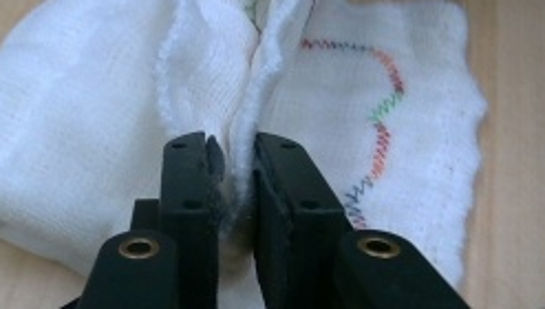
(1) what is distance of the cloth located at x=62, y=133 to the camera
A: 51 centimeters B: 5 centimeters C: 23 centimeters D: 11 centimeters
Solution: D
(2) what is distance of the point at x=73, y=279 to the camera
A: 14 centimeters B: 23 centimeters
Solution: A
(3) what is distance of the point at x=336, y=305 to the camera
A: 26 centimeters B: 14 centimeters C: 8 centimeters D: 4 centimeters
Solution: C
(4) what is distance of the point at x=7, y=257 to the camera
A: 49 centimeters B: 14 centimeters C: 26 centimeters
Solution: B
